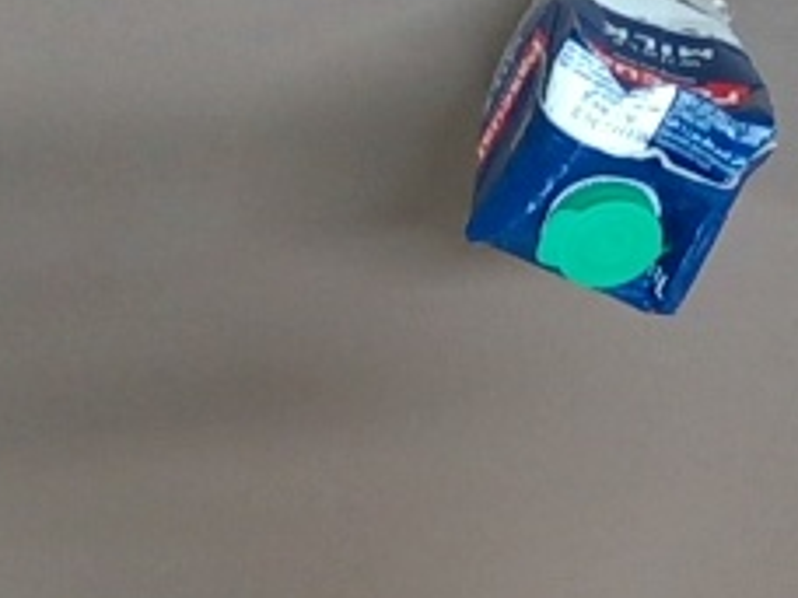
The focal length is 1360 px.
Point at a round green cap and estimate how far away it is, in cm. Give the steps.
Pixel: (596, 239)
Edge pixels: (544, 234), (659, 234)
Apparent span = 659 - 544 = 115 px
Actual span: about 3.2 cm
Distance from the camera = focal length * actual span / apparent span = 1360 * 3.2 / 115 = 37.8 cm
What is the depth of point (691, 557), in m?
0.63
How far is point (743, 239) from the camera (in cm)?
58.1
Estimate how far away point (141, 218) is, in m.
0.58
